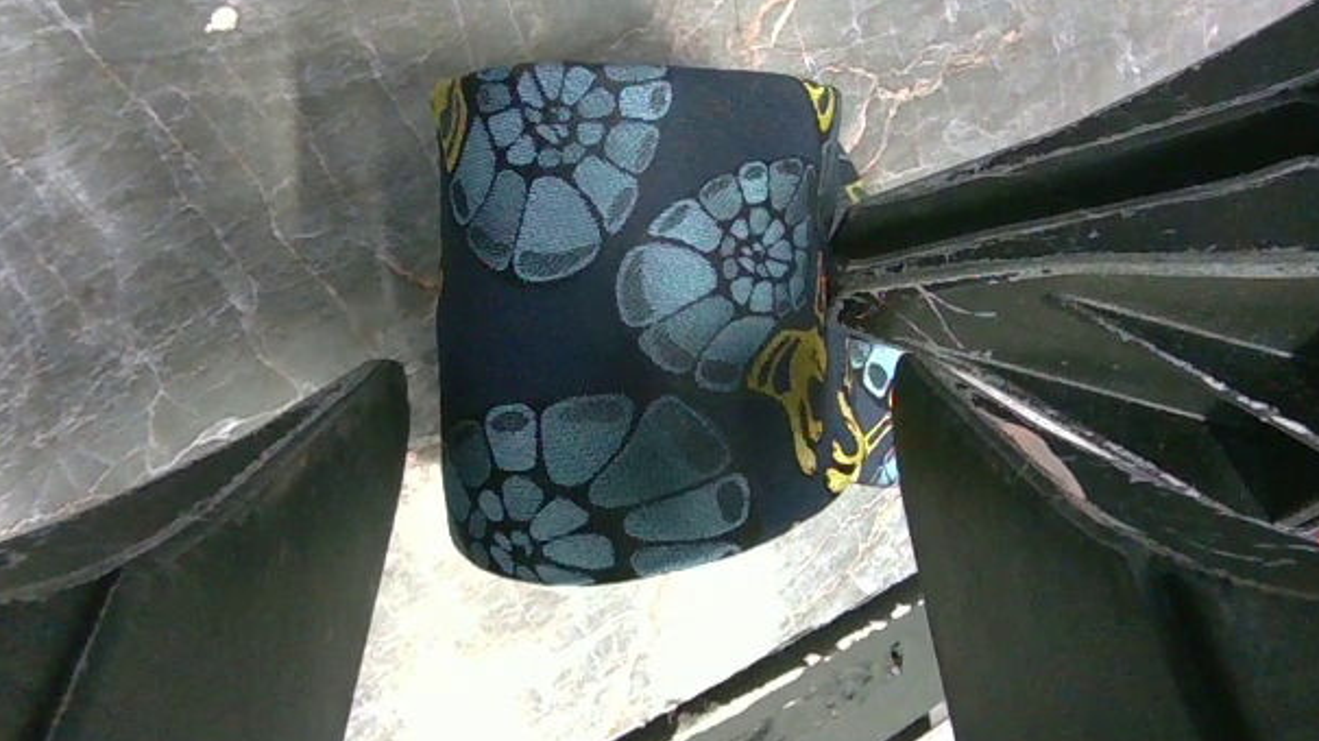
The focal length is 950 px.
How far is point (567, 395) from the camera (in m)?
0.124
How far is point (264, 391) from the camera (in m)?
0.154
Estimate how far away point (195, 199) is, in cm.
14.4
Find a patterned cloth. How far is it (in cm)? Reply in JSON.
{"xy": [666, 399], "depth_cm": 12.4}
